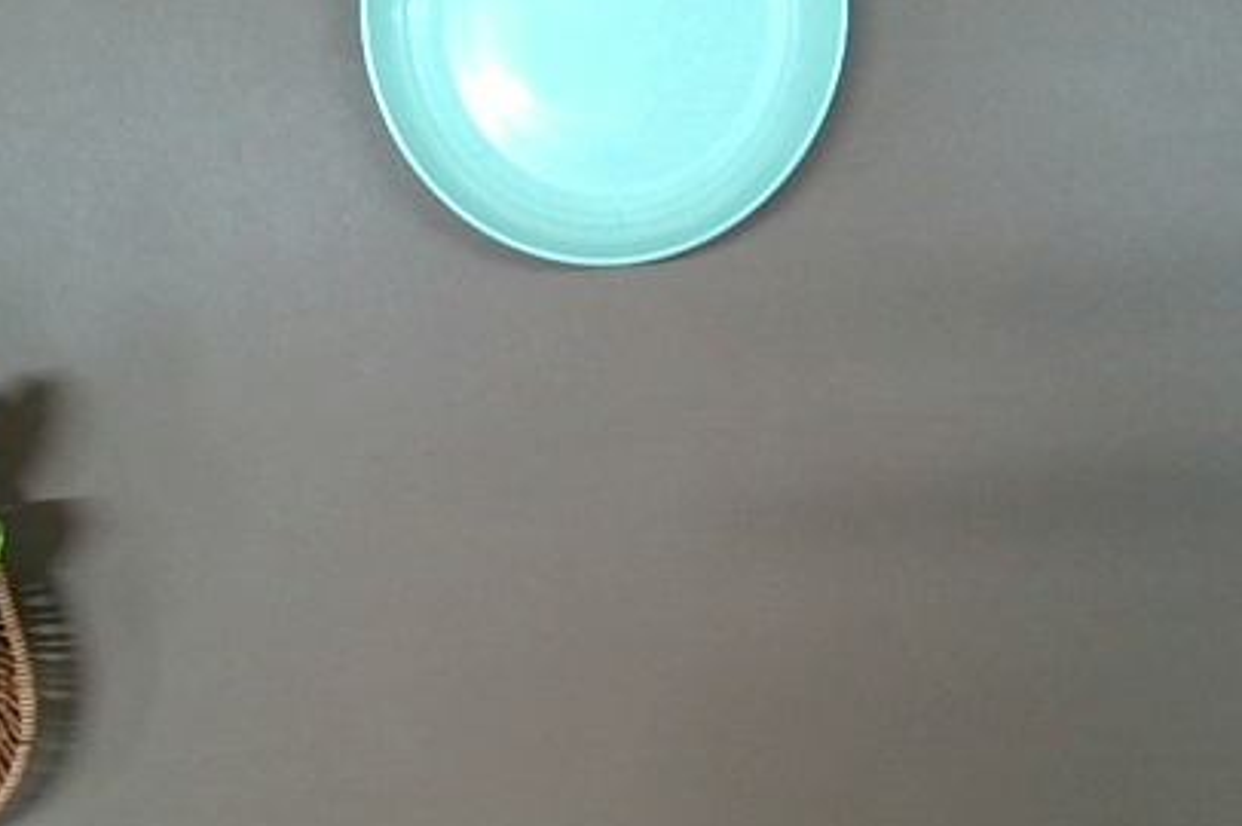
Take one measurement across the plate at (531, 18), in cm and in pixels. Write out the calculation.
Real size ≈ 19.9 cm
Opposite edges: (362, 18), (845, 18)
Apparent size = 845 - 362 = 483 px
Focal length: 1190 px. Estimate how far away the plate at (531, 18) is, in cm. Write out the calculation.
Distance = focal length * real size / apparent size = 1190 * 19.9 / 483 = 49.0 cm
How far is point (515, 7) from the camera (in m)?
0.500
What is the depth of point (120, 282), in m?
0.536
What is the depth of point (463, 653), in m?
0.579
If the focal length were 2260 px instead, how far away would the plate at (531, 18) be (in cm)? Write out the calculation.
Distance = focal length * real size / apparent size = 2260 * 19.9 / 483 = 93.1 cm
